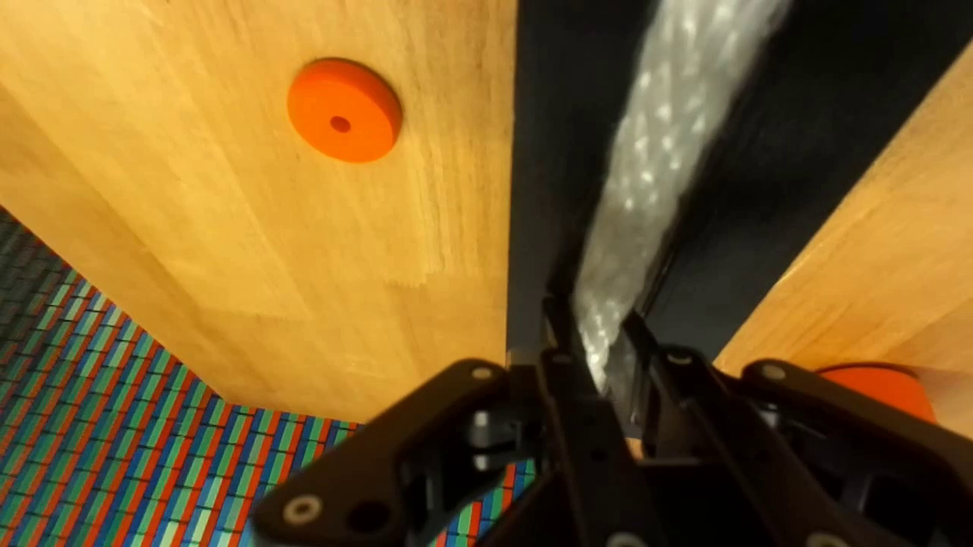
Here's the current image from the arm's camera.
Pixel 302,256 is 0 mm above the work surface.
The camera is 143 mm above the work surface.
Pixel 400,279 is 0 mm above the work surface.
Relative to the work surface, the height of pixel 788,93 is 56 mm.
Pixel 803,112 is 57 mm above the work surface.
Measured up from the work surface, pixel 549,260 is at 58 mm.
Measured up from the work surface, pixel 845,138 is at 58 mm.
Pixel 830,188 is 58 mm above the work surface.
